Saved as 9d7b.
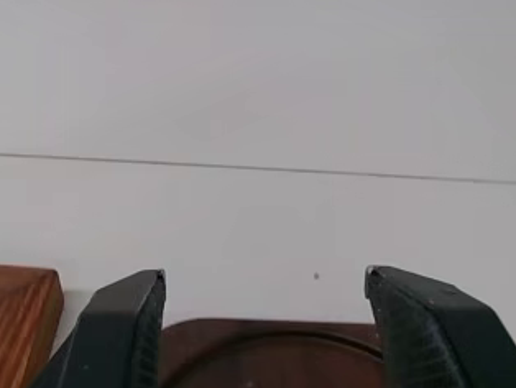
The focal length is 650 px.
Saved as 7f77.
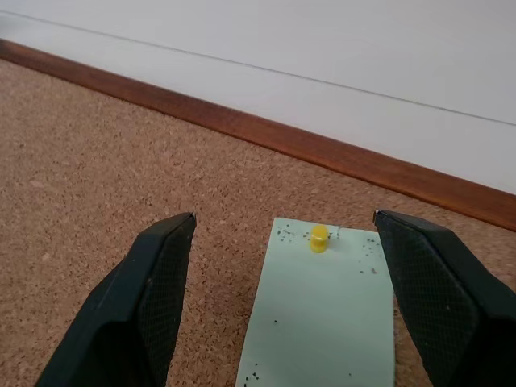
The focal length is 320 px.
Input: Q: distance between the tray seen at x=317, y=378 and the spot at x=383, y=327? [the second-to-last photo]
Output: 8 centimeters
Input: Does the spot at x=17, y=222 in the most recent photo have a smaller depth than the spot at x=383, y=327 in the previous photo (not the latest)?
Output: Nope
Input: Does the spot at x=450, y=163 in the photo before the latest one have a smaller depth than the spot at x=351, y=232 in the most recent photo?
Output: Nope
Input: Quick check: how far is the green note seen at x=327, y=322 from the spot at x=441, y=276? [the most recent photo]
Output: 6 centimeters
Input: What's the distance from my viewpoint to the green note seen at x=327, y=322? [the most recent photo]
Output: 11 centimeters
